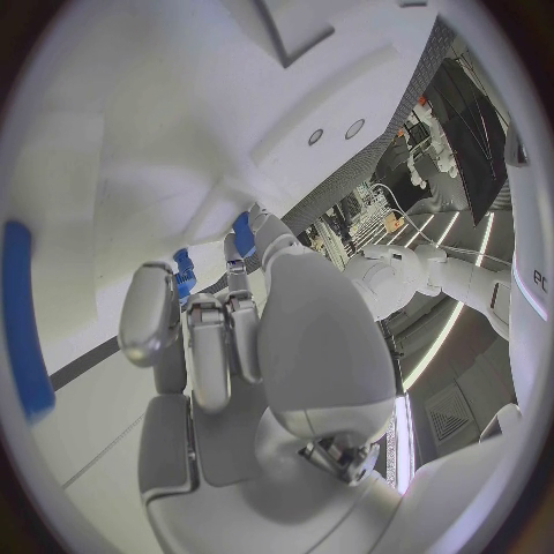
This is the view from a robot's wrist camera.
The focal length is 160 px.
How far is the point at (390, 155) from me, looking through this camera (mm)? 1331 mm
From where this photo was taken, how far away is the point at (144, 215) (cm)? 6.4 cm
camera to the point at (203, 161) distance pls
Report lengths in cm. 6.6 cm
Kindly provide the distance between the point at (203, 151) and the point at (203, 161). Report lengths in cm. 0.6 cm
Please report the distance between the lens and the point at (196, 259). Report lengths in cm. 16.2 cm
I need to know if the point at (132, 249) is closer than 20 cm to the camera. yes
